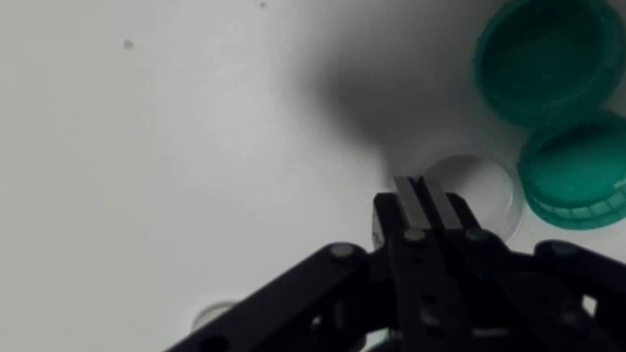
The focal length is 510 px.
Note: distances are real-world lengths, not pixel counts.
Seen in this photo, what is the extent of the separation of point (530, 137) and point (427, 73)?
4.0 centimetres

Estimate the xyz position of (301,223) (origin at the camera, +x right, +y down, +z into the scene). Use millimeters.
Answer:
(-4, 17, 190)

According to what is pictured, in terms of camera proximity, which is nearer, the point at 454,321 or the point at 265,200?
the point at 454,321

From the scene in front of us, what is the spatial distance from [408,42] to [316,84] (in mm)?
32

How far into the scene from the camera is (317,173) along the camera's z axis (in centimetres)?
17.9

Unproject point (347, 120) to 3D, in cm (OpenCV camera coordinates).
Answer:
(1.2, -1.8, 16.8)

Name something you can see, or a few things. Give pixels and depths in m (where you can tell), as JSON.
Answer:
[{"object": "green disc", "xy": [588, 171], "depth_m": 0.161}, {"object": "clear disc", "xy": [488, 186]}]

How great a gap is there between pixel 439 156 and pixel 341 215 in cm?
4.2

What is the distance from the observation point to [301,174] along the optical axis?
18.0cm

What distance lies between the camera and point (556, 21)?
0.473 feet

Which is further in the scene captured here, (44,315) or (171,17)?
(44,315)

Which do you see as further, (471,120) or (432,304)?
(471,120)

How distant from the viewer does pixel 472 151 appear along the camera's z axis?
0.556 feet

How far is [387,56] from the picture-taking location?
0.513 feet

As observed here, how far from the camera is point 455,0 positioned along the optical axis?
0.480ft

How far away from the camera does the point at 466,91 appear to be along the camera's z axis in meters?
0.160

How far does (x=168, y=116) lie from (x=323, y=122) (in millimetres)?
53

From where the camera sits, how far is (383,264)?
0.399 feet
